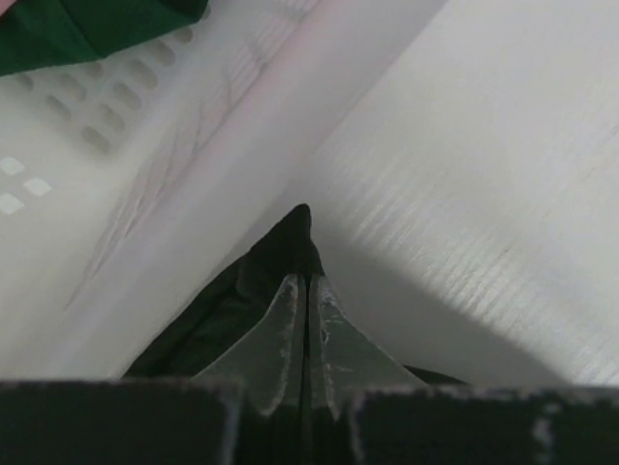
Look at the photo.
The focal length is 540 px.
Range to the spot at x=503, y=17? A rough figure will do. -> 174mm
What's the range from the camera to the spot at x=388, y=364? A rough figure will do. -> 88mm
Given the dark green cloth located at x=50, y=15 and the spot at x=233, y=436, return the one closer to the camera. -> the spot at x=233, y=436
Find the distance between the spot at x=506, y=436 and the camera. A rough figure will do. -> 32mm
the depth at the spot at x=76, y=326? A rough figure will do. -> 95mm
